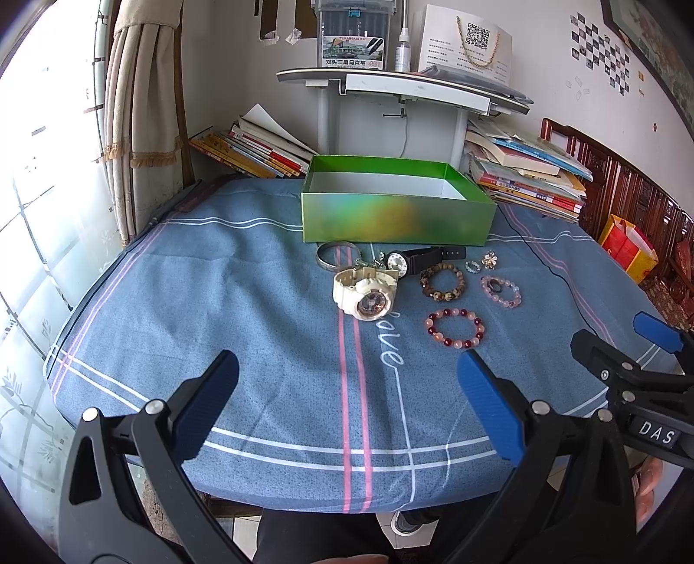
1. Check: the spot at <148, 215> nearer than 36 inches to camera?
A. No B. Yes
B. Yes
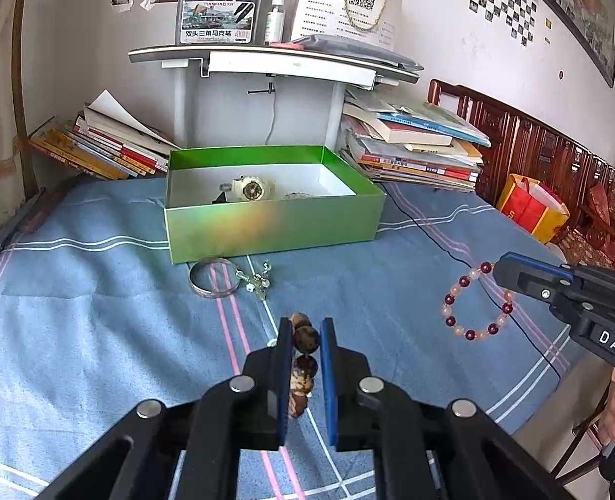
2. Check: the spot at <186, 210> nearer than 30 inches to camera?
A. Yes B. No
A. Yes
